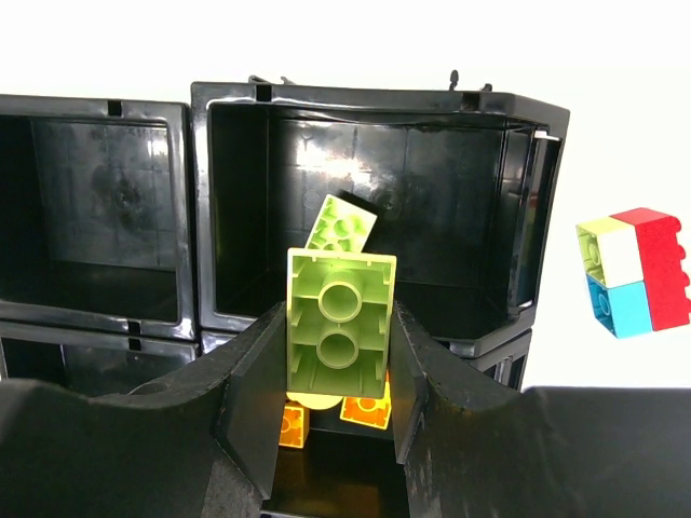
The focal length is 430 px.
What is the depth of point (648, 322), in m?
0.235
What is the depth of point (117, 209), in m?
0.293
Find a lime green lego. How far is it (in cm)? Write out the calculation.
Location: (339, 290)
Endpoints: (332, 394), (342, 253)
Span in pixels = sqrt((342 - 332)^2 + (394 - 253)^2) = 141 px
Real span ≈ 4.7 cm
Distance from the camera = focal length * real span / span in pixels = 430 * 4.7 / 141 = 14.3 cm
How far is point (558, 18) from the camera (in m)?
0.231
